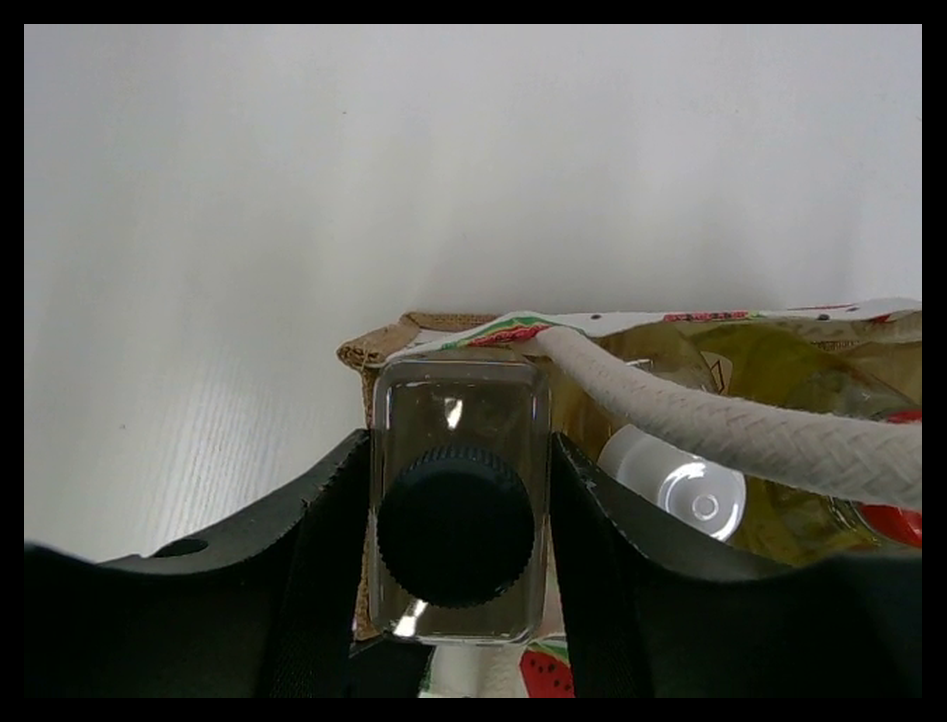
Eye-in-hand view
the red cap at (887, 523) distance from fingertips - 9.7 centimetres
